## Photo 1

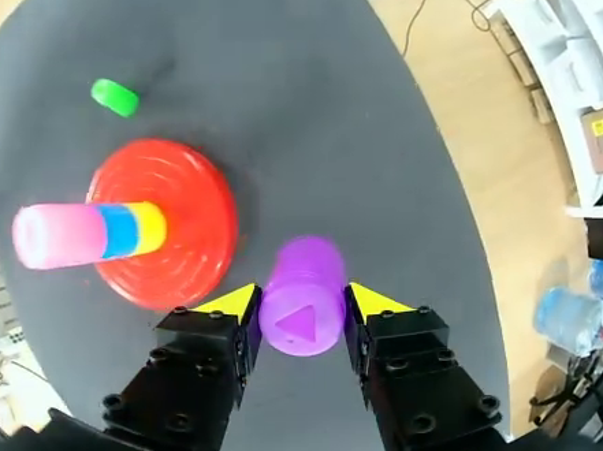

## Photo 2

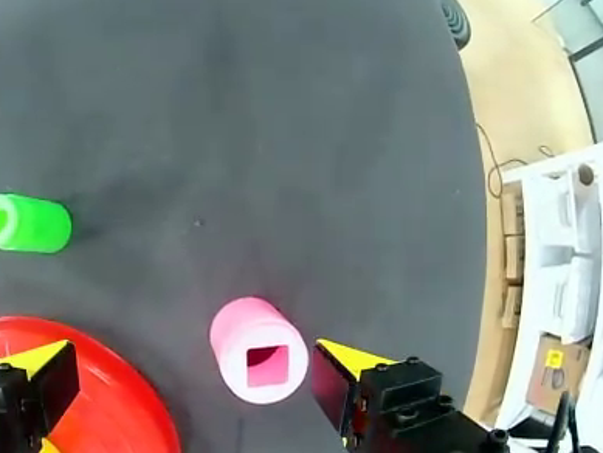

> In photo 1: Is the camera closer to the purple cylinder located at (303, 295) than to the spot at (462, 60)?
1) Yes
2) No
1)
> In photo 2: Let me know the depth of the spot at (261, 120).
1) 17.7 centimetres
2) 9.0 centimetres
1)
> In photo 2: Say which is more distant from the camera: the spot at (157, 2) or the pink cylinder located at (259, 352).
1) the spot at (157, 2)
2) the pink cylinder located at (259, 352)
1)
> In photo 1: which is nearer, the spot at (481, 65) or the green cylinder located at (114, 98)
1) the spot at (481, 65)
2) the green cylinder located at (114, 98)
2)
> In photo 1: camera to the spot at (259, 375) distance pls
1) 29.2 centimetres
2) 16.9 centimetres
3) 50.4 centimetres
1)
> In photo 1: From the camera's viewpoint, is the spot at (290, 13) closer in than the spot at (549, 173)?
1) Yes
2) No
1)
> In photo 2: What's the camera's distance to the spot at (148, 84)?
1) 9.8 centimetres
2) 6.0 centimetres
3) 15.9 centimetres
3)
